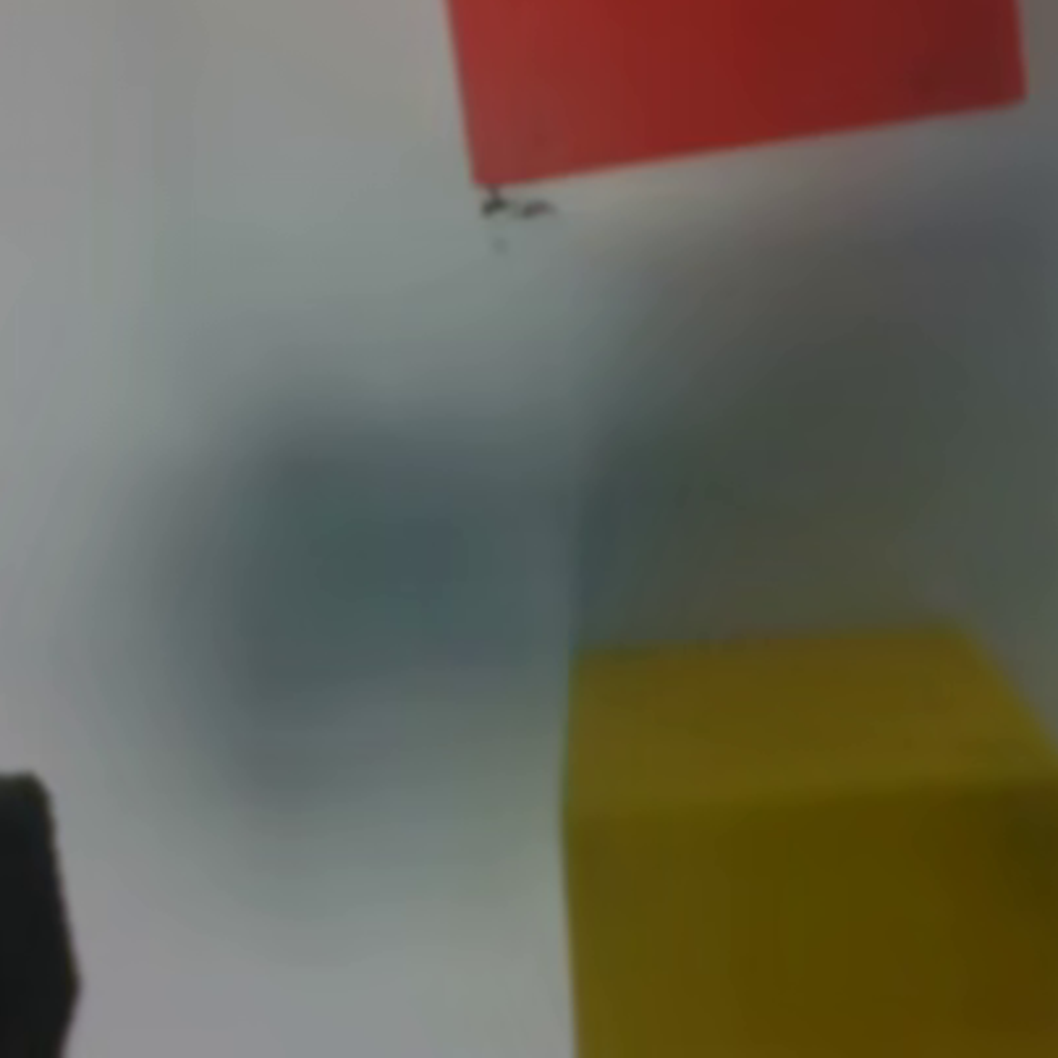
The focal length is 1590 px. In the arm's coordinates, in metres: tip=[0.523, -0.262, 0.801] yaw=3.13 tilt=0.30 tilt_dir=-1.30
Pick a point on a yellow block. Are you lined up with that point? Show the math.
Yellow block: at (820, 828)
Spot straight below the gripper: (608, 807)
Offset right in the image ≈ 0.016 m
Offset up in the image ≈ -0.001 m
Image right, in the arm's axes = (cos(yaw), sin(yaw)) = (cos(3.13), sin(3.13)) = (-1.000, 0.012)
Image up, in the arm's axes = (-sin(yaw), cos(yaw)) = (-0.012, -1.000)
Move = offset right × image right + offset up × image up = 0.016 × (-1.000, 0.012) + (-0.001) × (-0.012, -1.000) = (-0.016, 0.001) m
Goal = tip + move = (0.523, -0.262) + (-0.016, 0.001) = (0.507, -0.261) m
Distance to move = √((-0.016)² + 0.001²) = 0.016 m
Lined up (within 0.02 m)? 0.016 < 0.02, so yes
